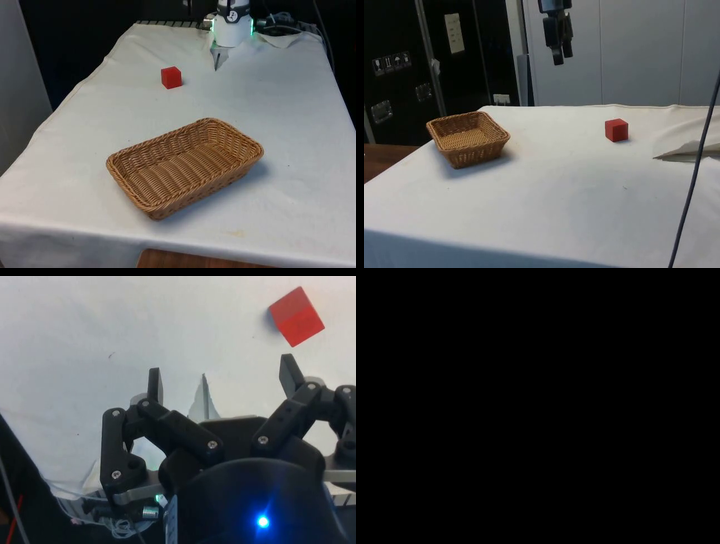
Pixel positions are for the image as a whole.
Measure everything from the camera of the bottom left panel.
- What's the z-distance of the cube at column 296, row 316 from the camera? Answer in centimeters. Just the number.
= 44
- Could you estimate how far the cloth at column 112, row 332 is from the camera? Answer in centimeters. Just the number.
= 51
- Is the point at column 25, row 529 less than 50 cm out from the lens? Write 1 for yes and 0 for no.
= 0
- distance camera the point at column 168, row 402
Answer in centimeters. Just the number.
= 62
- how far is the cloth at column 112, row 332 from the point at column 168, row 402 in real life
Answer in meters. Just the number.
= 0.17
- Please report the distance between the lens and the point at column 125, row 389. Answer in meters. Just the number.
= 0.59
